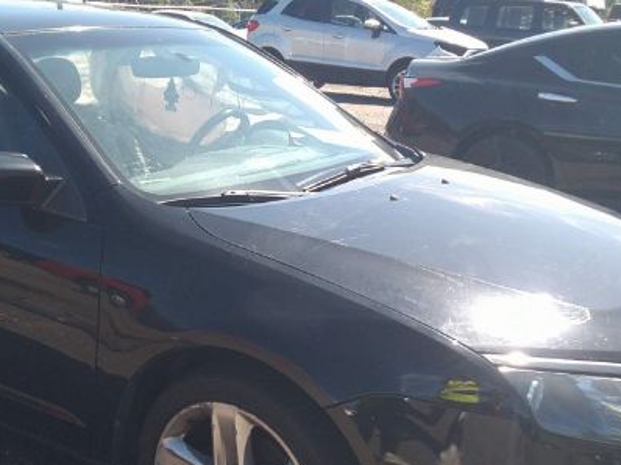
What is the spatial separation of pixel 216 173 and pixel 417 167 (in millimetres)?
921

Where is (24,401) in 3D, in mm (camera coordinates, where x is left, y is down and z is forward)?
(909, 537, 3065)

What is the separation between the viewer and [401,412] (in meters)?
2.41

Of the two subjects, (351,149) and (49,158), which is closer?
(49,158)

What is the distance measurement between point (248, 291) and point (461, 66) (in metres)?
5.08

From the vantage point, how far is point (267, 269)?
2.67 meters

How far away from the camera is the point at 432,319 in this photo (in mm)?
2517

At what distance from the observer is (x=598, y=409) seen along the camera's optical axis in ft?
7.93

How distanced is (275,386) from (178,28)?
197 centimetres

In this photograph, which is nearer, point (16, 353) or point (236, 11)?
point (16, 353)

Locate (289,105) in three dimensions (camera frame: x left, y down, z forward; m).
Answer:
(0.09, -0.50, 3.97)

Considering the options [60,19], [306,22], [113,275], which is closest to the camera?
[113,275]

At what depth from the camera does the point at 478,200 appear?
3448 millimetres

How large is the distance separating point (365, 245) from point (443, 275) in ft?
0.80

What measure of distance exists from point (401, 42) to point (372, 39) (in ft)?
1.67

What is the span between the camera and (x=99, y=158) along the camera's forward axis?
303 cm

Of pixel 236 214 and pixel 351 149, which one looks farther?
pixel 351 149

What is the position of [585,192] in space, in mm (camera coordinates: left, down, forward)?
(-1797, -253, 6754)

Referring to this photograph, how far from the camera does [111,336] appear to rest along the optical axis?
284cm

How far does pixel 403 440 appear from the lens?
2.42 m

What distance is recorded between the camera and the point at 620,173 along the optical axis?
663 centimetres

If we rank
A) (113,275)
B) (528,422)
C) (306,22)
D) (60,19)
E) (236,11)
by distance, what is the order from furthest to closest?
(236,11)
(306,22)
(60,19)
(113,275)
(528,422)

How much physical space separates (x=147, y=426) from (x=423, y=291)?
2.92ft
